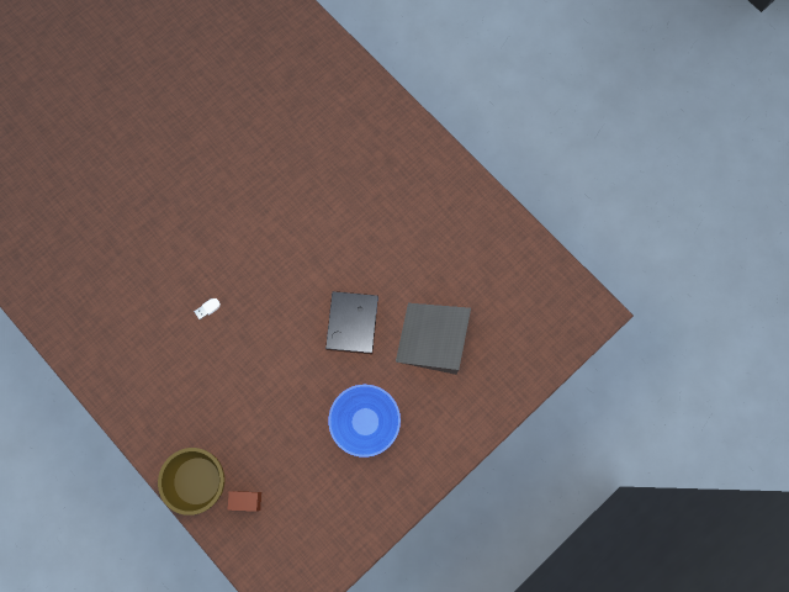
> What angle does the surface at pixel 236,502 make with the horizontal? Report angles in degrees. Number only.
0
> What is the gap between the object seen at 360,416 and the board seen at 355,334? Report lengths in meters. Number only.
0.042
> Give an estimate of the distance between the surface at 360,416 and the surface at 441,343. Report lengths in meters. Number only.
0.127
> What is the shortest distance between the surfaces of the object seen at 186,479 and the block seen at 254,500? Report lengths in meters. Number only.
0.007
